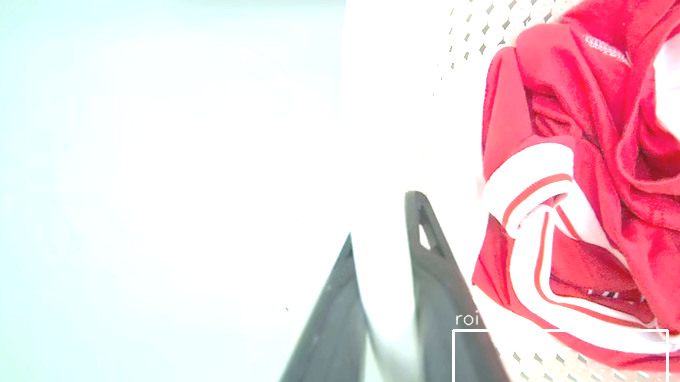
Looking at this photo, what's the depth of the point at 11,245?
Estimated at 286 mm.

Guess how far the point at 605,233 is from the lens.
It's 144 mm away.

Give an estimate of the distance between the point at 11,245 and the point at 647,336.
Roughly 399 mm.

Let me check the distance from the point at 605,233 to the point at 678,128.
Around 55 mm, point to point.

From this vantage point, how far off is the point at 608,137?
Estimated at 152 mm.

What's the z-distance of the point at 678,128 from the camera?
137 mm or so.

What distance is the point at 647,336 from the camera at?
The point at 647,336 sits about 151 mm away.

